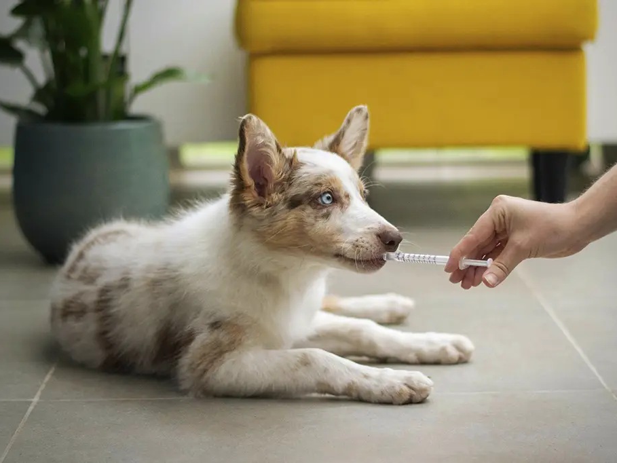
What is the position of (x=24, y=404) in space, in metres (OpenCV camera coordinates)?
(-0.62, 0.38, 1.99)

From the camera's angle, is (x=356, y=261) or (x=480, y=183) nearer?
(x=356, y=261)

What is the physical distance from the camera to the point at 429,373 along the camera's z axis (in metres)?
2.14

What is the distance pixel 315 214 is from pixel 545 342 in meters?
0.80

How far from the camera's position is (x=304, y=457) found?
1697 millimetres

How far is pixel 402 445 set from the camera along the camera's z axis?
1746mm

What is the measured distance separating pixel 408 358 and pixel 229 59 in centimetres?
199

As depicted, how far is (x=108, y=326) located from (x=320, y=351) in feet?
1.75

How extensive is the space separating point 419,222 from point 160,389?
1.87 meters

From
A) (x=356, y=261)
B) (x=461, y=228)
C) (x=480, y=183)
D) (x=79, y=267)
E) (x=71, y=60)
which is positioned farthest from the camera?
(x=480, y=183)

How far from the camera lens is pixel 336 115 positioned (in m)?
3.41

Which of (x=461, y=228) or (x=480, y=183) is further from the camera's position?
(x=480, y=183)

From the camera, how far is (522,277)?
299 cm

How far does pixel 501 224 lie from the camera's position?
1737 mm

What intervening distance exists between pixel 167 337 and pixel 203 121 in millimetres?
1878

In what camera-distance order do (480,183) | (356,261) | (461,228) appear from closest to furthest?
(356,261)
(461,228)
(480,183)

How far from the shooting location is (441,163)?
501 cm

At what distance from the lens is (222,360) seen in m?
1.96

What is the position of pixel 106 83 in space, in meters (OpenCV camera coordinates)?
(-0.66, -0.48, 2.98)

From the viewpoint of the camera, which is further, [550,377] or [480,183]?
[480,183]

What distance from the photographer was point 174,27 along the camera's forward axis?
377cm

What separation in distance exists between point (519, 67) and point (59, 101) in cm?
167

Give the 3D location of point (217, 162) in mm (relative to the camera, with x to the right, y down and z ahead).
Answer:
(-500, -379, 5028)
